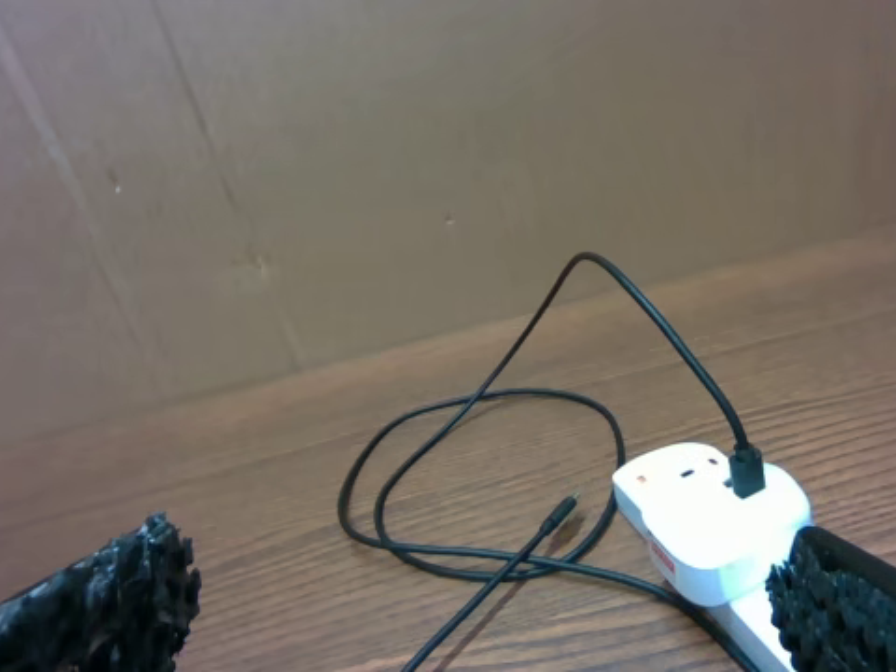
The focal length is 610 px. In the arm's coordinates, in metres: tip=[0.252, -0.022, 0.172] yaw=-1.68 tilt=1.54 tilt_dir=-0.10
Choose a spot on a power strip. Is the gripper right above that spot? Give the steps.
Power strip: pixel (717, 534)
Spot straight below the gripper: below the picture
Offset right in the picture ~ 0.065 m
Offset up in the picture ~ 0.122 m
Picture right, in the arm's axes = (cos(yaw), sin(yaw)) = (cos(-1.68), sin(-1.68)) = (-0.109, -0.994)
Picture up, in the arm's axes = (-sin(yaw), cos(yaw)) = (0.994, -0.109)
Move = offset right * picture right + offset up * picture up = 0.065 * (-0.109, -0.994) + 0.122 * (0.994, -0.109) = (0.114, -0.078) m
Goal = tip + move = (0.252, -0.022) + (0.114, -0.078) = (0.366, -0.100) m
Length of the move = sqrt(0.114**2 + (-0.078)**2) = 0.138 m
Lined up (within 0.02 m)? 0.138 >= 0.02, so no
